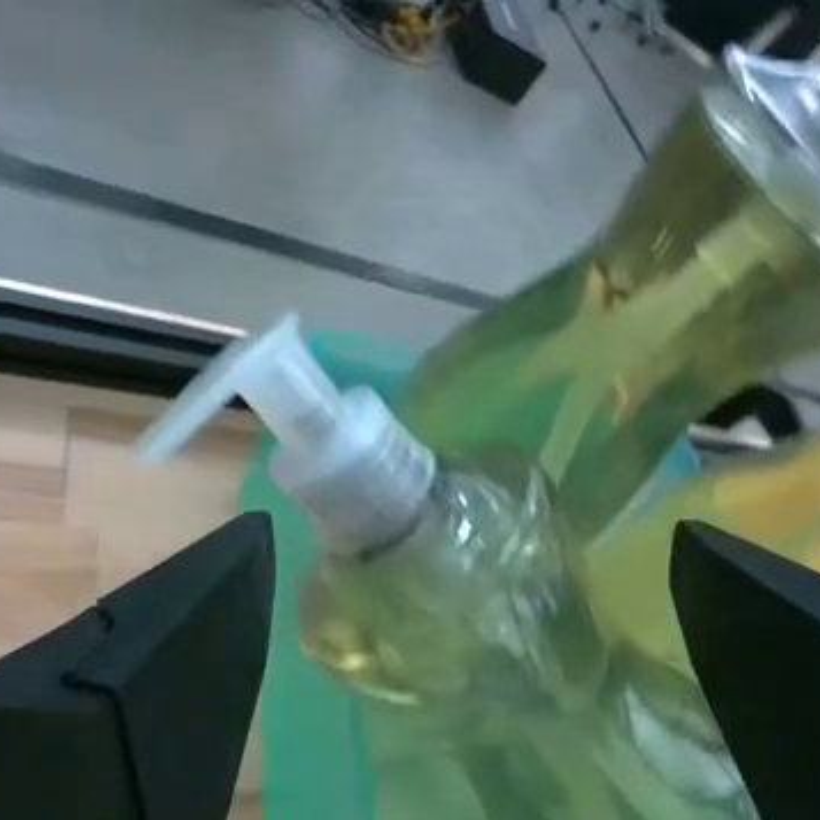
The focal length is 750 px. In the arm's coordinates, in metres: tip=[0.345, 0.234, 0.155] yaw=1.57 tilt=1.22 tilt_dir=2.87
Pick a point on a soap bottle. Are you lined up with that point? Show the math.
Soap bottle: at (768, 249)
Going straight down, the gripper lands at: (136, 803)
Gap right in the picture ≈ 0.041 m
Gap up in the picture ≈ 0.063 m
Picture right, in the arm's axes = (cos(yaw), sin(yaw)) = (cos(1.57), sin(1.57)) = (0.001, 1.000)
Picture up, in the arm's axes = (-sin(yaw), cos(yaw)) = (-1.000, 0.001)
Move = gap right × picture right + gap up × picture up = 0.041 × (0.001, 1.000) + 0.063 × (-1.000, 0.001) = (-0.063, 0.041) m
New position = tip + move = (0.345, 0.234) + (-0.063, 0.041) = (0.282, 0.275) m
Length of the move = √((-0.063)² + 0.041²) = 0.075 m
Lined up (within 0.02 m)? 0.075 ≥ 0.02, so no
